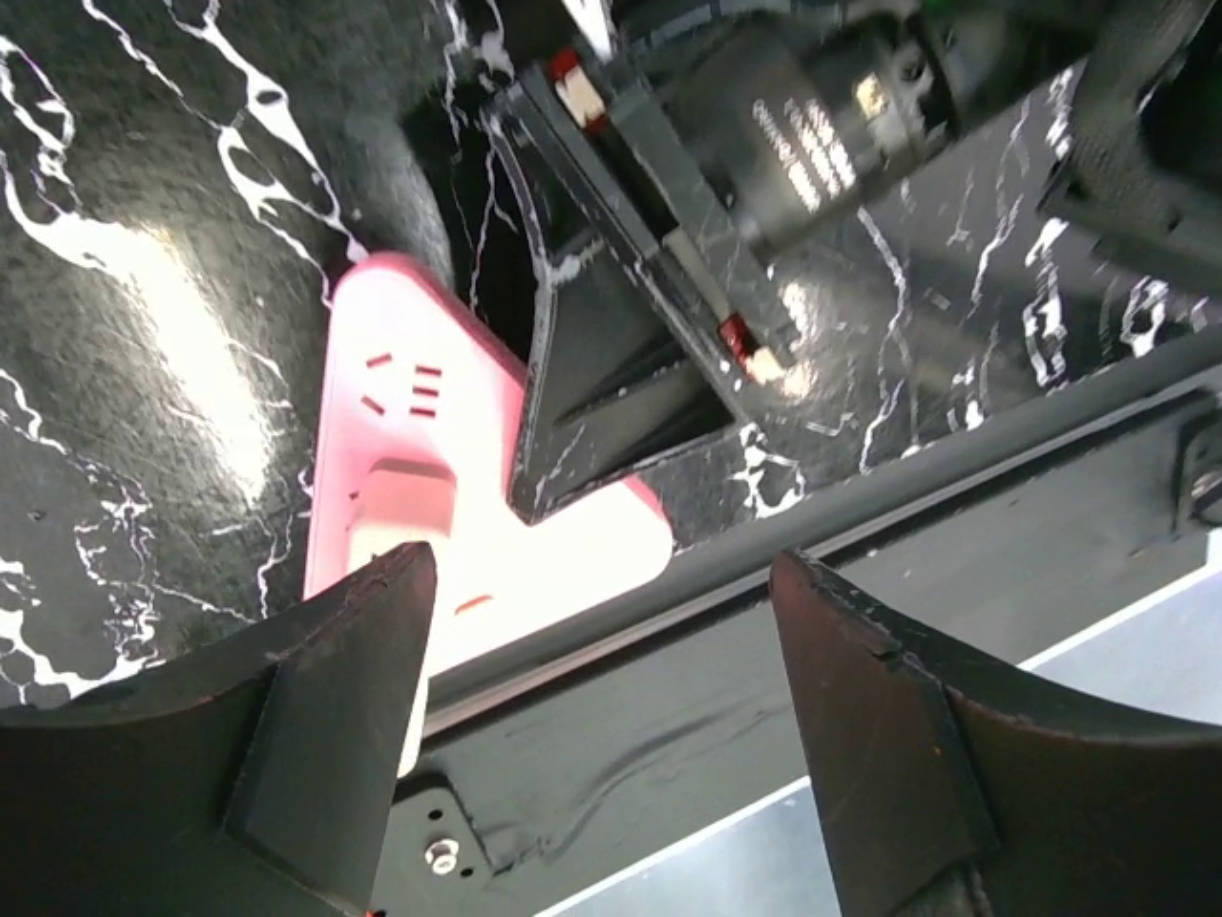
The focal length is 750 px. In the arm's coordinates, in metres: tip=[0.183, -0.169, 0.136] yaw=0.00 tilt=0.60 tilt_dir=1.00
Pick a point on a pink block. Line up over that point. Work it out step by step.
Pink block: pixel (422, 390)
Spot straight below the gripper: (513, 438)
Offset right in the picture ~ -0.023 m
Offset up in the picture ~ 0.012 m
Picture right, in the arm's axes = (cos(yaw), sin(yaw)) = (cos(0.00), sin(0.00)) = (1.000, 0.000)
Picture up, in the arm's axes = (-sin(yaw), cos(yaw)) = (0.000, 1.000)
Move = offset right * picture right + offset up * picture up = -0.023 * (1.000, 0.000) + 0.012 * (0.000, 1.000) = (-0.023, 0.012) m
Goal = tip + move = (0.183, -0.169) + (-0.023, 0.012) = (0.160, -0.157) m
Distance to move = sqrt((-0.023)**2 + 0.012**2) = 0.026 m
Lined up before moving (within 0.02 m)? 0.026 >= 0.02, so no
